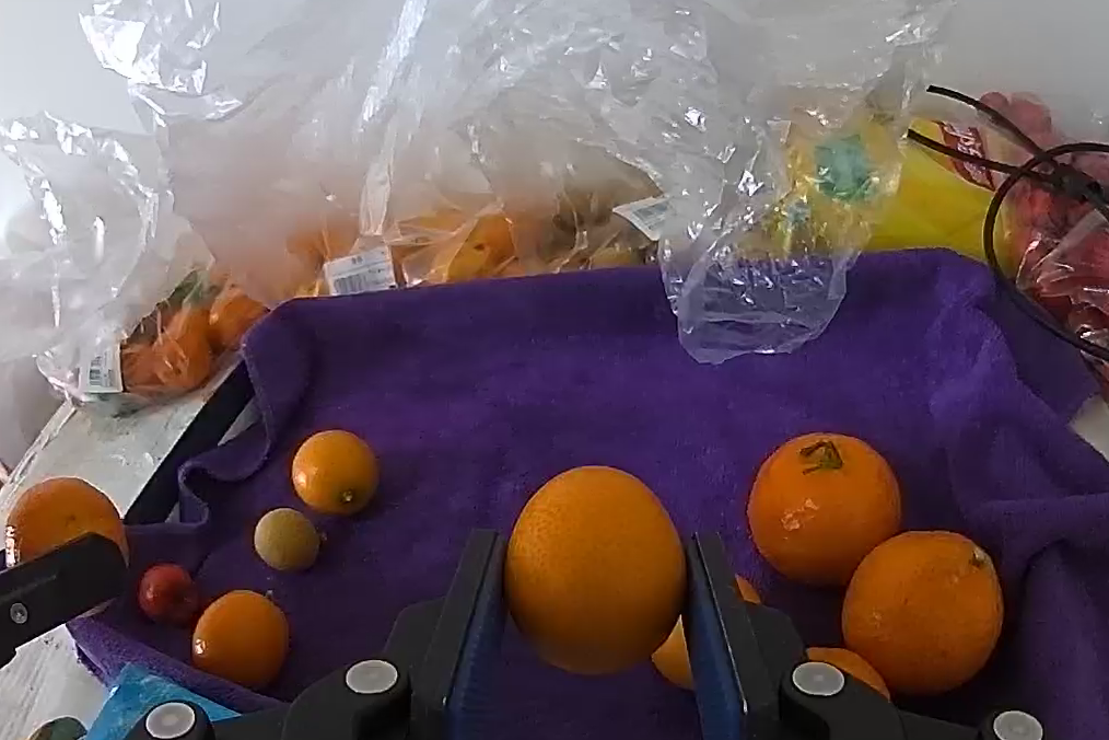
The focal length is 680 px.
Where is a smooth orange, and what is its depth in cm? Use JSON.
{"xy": [596, 566], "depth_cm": 10.3}
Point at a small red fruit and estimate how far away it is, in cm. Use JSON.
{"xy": [166, 590], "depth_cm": 21.3}
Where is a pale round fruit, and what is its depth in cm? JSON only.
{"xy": [285, 540], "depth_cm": 22.5}
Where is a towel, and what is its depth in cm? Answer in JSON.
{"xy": [582, 380], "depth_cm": 28.4}
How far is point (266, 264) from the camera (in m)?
0.34
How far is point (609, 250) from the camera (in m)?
0.30
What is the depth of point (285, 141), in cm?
26.3
